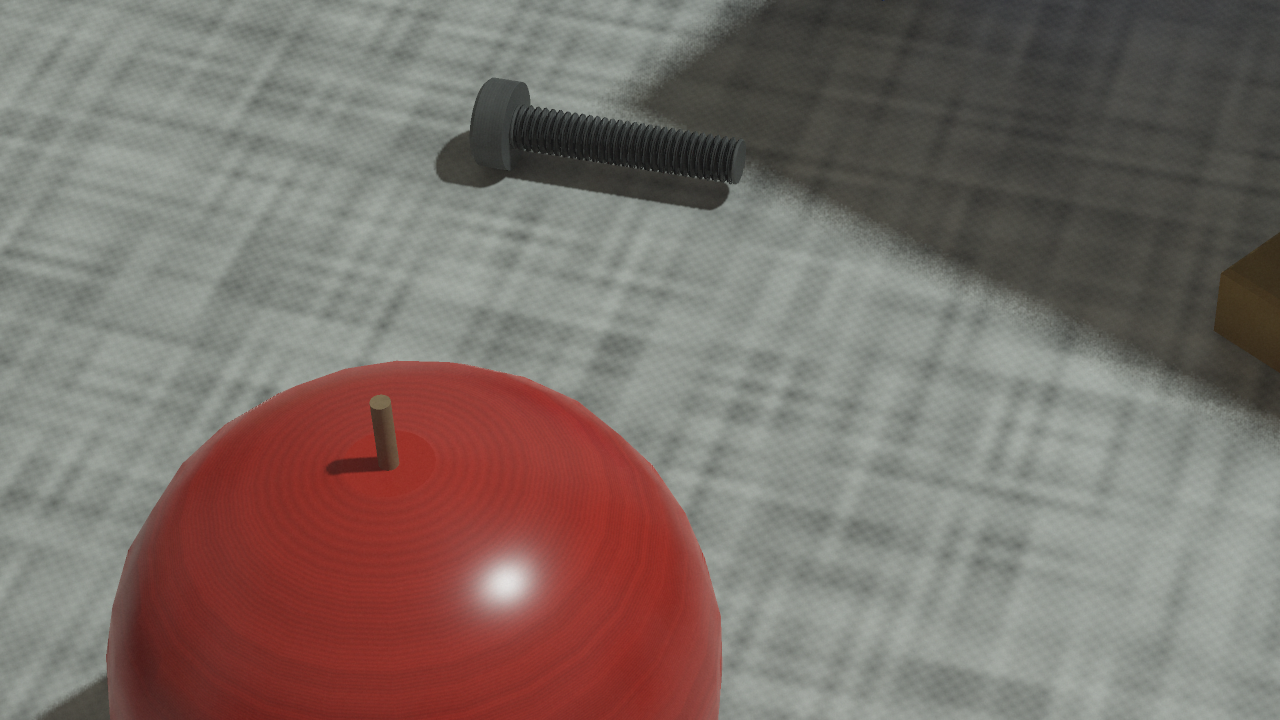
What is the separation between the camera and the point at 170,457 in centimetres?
45.7

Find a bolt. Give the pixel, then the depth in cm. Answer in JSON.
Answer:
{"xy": [592, 138], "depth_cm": 49.4}

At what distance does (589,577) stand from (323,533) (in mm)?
32

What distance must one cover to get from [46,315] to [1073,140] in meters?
0.175

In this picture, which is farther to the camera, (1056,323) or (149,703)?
(1056,323)

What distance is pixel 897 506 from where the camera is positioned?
0.442 m

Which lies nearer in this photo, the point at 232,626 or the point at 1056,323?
the point at 232,626

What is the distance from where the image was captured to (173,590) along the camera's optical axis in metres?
0.352

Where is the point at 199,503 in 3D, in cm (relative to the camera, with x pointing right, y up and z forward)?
(-5.3, -1.7, 35.7)

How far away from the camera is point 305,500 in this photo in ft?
1.146

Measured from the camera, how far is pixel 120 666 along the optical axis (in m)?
0.359

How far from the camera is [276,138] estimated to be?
0.513 meters

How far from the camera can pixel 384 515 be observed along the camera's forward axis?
0.346m

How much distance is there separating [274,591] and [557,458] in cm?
3.8

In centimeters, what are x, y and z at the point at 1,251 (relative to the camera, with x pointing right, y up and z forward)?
(-10.7, 1.8, 49.4)

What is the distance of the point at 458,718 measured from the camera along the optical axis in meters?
0.339

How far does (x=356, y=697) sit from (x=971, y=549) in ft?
0.417

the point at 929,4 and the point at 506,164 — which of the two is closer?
the point at 506,164
